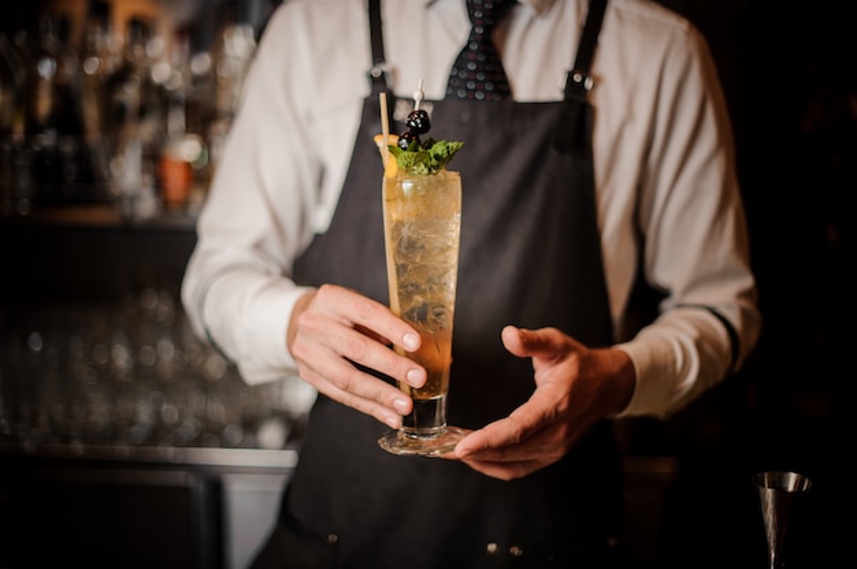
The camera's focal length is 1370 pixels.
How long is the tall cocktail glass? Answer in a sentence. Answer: From one end to the other, the tall cocktail glass is roughly 22.6 cm.
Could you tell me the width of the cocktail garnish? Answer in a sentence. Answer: The cocktail garnish has a width of 6.4 cm.
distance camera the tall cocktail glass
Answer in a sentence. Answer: The camera is separated from the tall cocktail glass by 111.0 cm.
